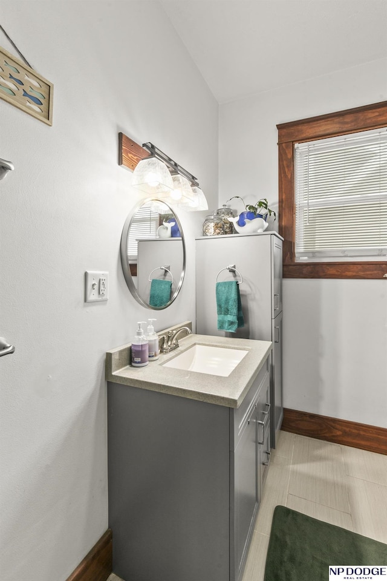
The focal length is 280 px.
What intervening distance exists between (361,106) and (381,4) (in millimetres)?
566

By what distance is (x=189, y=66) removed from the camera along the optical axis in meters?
2.00

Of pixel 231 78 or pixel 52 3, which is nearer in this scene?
pixel 52 3

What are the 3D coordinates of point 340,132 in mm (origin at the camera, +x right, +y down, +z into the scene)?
(1147, -1227, 2178)

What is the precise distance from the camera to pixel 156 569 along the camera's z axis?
3.67ft

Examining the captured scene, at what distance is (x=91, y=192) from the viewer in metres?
1.13

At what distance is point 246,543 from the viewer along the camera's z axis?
1234mm

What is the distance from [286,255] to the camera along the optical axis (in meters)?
2.34

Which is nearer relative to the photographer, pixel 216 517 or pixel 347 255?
pixel 216 517

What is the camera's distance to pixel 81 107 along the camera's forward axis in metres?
1.08

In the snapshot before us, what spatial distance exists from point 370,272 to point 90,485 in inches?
86.3

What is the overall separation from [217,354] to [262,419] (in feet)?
1.38

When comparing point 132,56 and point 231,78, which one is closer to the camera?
point 132,56

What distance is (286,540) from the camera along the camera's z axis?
4.50 feet

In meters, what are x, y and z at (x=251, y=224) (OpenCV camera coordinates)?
(0.43, -0.48, 2.05)

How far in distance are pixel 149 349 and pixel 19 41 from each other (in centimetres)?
121

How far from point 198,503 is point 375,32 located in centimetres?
287

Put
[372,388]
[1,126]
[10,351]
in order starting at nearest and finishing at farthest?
1. [10,351]
2. [1,126]
3. [372,388]

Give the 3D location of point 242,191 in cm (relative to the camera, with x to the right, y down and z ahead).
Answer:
(44, -88, 249)

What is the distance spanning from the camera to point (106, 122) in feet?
3.95

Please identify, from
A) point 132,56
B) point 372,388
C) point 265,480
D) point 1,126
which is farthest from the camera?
point 372,388

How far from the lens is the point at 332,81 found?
220 centimetres

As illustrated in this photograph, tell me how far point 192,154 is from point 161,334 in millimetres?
1343
